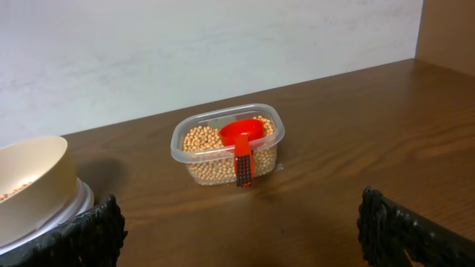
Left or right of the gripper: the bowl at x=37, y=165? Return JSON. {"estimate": "left"}
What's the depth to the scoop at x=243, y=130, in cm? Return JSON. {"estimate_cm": 36.4}
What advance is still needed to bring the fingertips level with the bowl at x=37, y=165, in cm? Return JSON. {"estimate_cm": 23.5}
